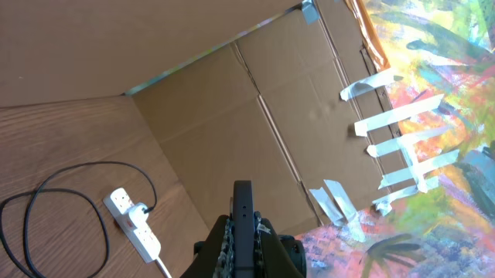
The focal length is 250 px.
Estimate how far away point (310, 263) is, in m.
1.089
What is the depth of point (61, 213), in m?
0.497
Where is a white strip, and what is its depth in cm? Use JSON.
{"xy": [406, 111], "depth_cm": 91.7}
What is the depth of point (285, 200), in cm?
101.6
